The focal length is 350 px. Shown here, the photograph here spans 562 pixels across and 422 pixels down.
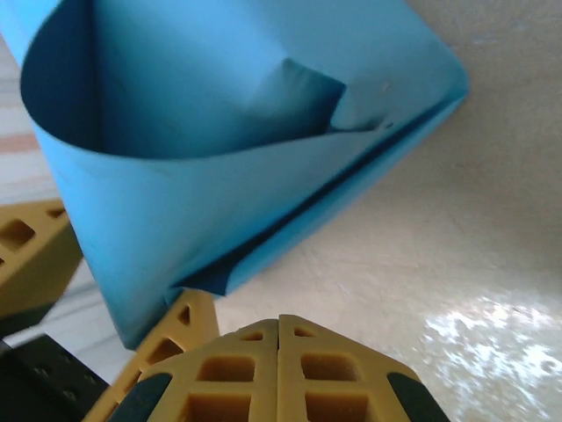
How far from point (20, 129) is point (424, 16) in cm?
75.3

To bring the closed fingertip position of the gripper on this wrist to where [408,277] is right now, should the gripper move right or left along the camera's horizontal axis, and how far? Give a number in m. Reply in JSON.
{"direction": "right", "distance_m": 0.045}

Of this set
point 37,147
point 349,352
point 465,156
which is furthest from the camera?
point 37,147

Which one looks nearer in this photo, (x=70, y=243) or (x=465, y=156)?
(x=465, y=156)

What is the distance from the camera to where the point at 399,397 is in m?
0.06

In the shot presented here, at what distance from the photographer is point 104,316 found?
668 millimetres

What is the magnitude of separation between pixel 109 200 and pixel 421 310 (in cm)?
10.7

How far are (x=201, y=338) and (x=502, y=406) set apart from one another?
9.9cm

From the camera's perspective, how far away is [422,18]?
0.314 feet

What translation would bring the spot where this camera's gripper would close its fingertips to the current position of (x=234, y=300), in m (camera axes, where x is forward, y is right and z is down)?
(0.143, -0.031, 0.029)

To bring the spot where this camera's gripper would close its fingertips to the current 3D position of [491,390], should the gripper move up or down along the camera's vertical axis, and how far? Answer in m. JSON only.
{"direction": "down", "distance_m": 0.024}

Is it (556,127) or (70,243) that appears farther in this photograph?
(70,243)

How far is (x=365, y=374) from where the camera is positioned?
64 mm

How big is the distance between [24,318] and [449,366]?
0.17 metres

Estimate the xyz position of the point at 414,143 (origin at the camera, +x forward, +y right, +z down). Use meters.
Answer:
(0.095, 0.037, -0.018)

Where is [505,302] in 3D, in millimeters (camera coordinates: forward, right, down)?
(99, 65, 27)

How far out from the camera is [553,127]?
0.263 feet

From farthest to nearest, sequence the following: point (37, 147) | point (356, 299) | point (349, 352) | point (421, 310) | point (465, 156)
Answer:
1. point (37, 147)
2. point (356, 299)
3. point (421, 310)
4. point (465, 156)
5. point (349, 352)

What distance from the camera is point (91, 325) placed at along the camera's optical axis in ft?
2.15

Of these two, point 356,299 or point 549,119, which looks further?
point 356,299

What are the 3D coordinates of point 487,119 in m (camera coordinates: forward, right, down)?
(0.090, 0.055, -0.024)

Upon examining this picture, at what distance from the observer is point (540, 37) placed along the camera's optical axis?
0.255ft

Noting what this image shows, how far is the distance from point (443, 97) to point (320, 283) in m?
0.10

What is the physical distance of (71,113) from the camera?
2.86 inches

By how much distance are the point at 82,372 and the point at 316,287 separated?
11.4 cm

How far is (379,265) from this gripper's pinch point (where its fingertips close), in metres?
0.05

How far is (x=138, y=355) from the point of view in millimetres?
113
